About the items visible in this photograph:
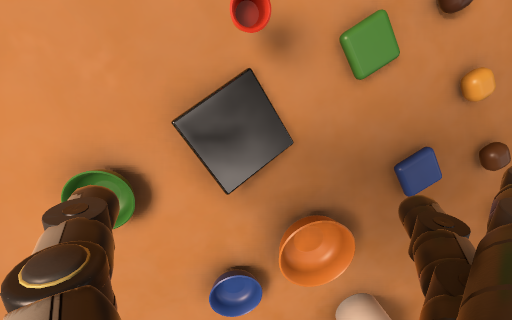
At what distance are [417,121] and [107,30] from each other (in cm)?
36.1

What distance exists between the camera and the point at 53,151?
0.283 meters

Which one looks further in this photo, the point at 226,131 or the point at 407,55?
the point at 407,55

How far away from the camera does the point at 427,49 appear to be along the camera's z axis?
0.312 meters

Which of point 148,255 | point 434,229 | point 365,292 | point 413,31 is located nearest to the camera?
point 434,229

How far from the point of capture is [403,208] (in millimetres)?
153

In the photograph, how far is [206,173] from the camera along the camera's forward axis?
12.57 inches

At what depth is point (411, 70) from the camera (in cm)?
31.7

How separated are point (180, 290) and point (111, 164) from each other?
197 mm

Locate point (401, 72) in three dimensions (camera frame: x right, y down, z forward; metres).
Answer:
(0.169, -0.102, 0.316)

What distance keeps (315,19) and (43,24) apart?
0.842 ft

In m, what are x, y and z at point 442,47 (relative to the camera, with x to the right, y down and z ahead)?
(0.216, -0.130, 0.314)

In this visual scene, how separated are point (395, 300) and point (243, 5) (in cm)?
49.1

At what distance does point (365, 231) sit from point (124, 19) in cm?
38.9

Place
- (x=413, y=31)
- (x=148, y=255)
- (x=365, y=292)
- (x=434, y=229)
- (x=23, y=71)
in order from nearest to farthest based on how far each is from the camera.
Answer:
(x=434, y=229)
(x=23, y=71)
(x=413, y=31)
(x=148, y=255)
(x=365, y=292)

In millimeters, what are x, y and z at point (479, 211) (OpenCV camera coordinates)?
(340, 78, 413)

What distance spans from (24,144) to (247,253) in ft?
0.922

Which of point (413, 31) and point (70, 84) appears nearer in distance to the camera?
point (70, 84)

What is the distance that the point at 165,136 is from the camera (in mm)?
297

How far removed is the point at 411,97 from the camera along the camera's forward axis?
0.329 metres

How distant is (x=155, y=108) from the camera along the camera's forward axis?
285mm

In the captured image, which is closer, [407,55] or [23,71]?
[23,71]

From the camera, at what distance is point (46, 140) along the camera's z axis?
27.8 centimetres
